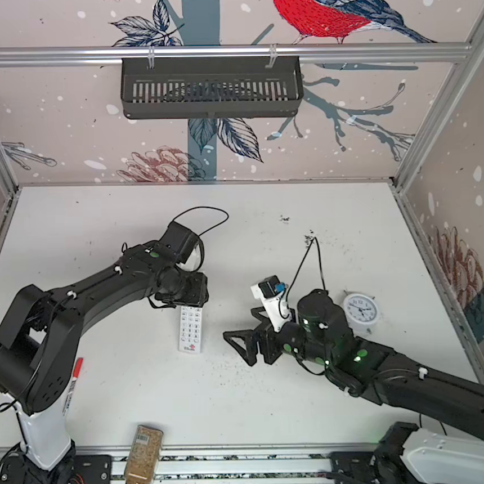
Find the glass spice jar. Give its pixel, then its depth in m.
(143, 457), 0.728 m
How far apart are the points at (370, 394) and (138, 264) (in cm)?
39.6
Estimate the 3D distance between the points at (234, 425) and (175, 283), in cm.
31.6
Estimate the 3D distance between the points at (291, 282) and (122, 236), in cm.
55.0
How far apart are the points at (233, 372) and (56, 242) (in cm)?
57.7
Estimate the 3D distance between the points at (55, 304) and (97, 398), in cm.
43.0
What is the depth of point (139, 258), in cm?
66.8
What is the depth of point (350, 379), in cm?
61.3
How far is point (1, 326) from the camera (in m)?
0.504
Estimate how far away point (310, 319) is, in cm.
63.8
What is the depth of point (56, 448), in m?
0.626
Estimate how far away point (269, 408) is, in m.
0.838
